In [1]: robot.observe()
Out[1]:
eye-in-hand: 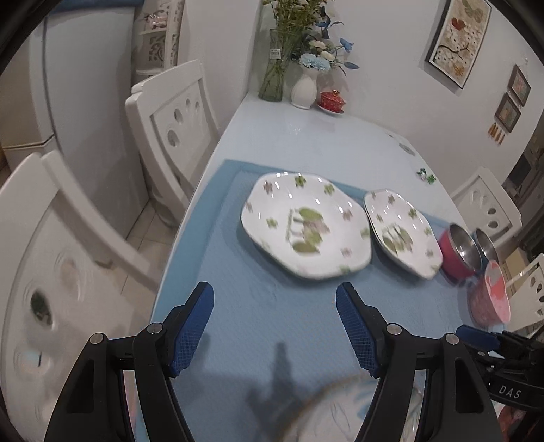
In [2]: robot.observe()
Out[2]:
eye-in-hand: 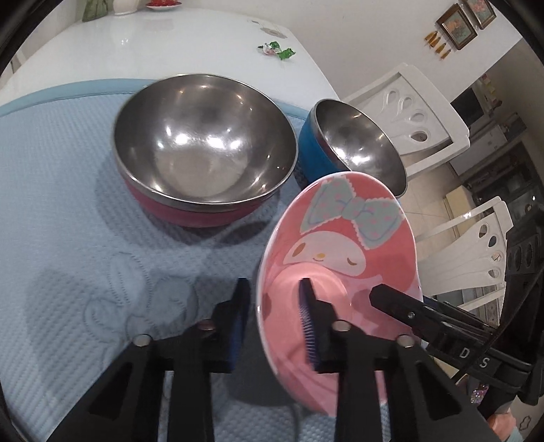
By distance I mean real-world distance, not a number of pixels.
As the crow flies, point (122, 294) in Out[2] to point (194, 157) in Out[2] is 121 millimetres.
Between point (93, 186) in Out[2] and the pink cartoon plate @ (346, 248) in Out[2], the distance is 208 millimetres.
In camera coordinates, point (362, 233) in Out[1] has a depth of 300 millimetres.
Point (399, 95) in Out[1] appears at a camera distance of 722 millimetres.
